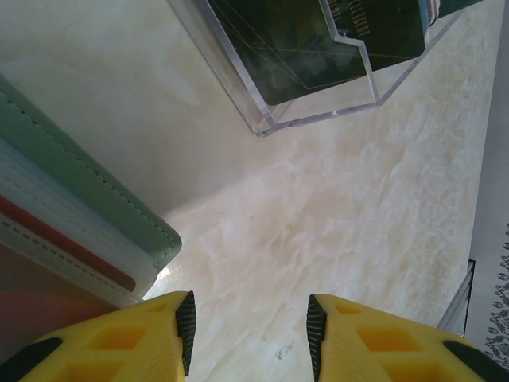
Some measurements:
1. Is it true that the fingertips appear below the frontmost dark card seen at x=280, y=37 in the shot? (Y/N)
Y.
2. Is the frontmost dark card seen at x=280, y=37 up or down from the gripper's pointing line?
Up.
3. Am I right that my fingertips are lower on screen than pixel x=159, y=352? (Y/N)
N.
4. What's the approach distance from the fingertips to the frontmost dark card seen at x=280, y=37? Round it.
0.04 m forward.
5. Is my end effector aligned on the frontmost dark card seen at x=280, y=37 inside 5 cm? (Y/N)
N
